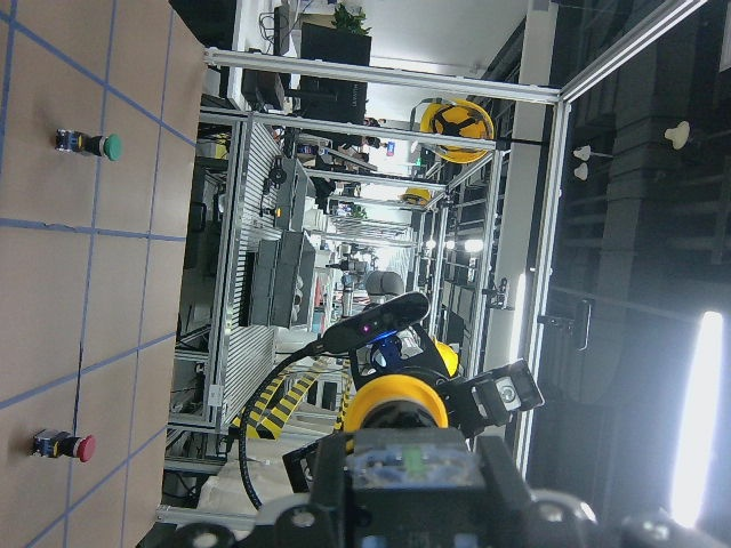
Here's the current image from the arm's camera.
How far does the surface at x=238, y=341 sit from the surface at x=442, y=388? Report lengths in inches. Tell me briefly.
Best guess: 75.6 in.
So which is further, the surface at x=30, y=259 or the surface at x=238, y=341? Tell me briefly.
The surface at x=238, y=341 is further away.
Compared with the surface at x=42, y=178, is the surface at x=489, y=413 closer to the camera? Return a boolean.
true
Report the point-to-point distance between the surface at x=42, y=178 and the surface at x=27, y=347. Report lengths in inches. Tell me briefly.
approx 9.3 in
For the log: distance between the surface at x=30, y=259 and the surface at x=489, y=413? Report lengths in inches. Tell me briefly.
Roughly 27.0 in.
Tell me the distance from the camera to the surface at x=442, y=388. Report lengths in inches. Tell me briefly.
Roughly 12.4 in from the viewpoint.
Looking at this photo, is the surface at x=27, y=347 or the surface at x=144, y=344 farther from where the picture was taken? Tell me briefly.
The surface at x=144, y=344 is farther.
